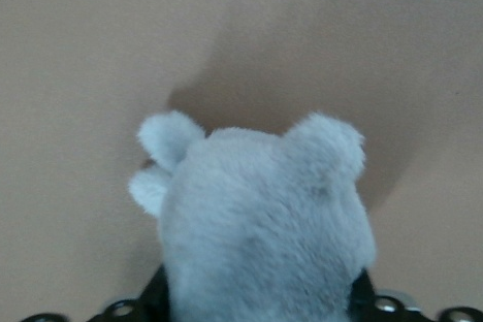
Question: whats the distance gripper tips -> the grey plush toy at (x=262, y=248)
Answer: Distance is 5.4 cm.

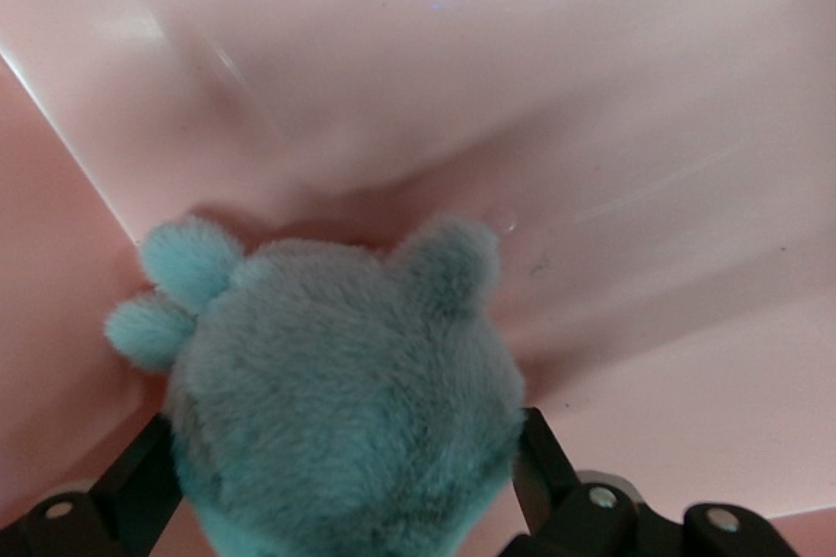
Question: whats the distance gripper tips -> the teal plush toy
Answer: Distance is 5.1 cm.

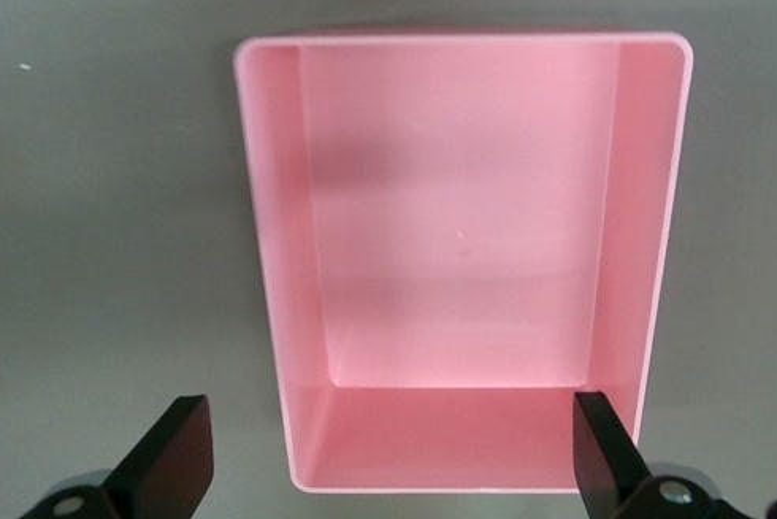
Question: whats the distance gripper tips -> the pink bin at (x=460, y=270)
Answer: Distance is 31.6 cm.

